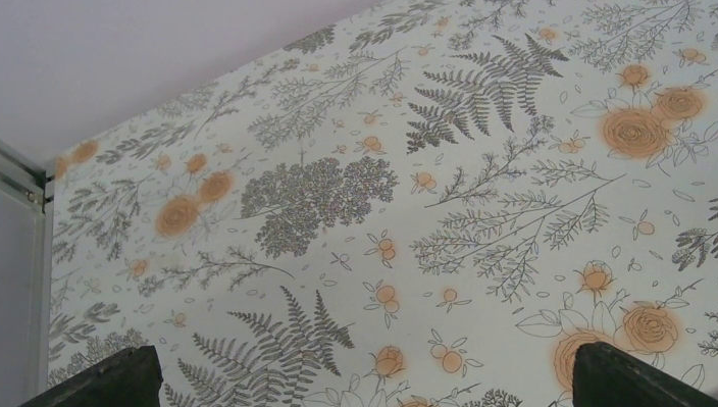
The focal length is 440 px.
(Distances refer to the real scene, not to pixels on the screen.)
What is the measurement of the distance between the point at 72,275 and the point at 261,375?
203 mm

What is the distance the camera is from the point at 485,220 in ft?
1.01

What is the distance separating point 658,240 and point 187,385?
0.32 meters

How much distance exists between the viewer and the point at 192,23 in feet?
1.38

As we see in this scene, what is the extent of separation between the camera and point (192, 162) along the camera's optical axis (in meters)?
0.41

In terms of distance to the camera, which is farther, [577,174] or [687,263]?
[577,174]

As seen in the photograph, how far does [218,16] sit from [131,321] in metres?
0.29

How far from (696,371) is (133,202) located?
0.43 metres

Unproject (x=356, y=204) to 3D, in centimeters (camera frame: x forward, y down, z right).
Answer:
(34.1, 0.1, -0.2)

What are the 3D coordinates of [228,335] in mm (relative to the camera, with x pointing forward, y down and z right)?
(310, 93, -92)

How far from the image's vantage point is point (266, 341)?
301mm

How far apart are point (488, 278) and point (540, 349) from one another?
5.2cm

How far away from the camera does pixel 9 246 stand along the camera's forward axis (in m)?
0.42

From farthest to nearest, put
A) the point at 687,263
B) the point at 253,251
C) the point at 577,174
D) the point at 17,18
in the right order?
1. the point at 17,18
2. the point at 253,251
3. the point at 577,174
4. the point at 687,263

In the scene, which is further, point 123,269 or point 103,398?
point 123,269

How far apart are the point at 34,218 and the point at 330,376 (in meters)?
0.38

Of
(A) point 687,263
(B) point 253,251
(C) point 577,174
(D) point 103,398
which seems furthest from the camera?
(B) point 253,251

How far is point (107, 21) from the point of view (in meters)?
0.39

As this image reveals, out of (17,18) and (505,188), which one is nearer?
(505,188)

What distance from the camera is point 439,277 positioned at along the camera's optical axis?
29.6 centimetres

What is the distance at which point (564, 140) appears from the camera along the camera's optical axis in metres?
0.33

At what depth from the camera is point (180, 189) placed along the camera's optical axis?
0.39m

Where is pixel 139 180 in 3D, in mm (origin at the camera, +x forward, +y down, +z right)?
(411, -22, -206)
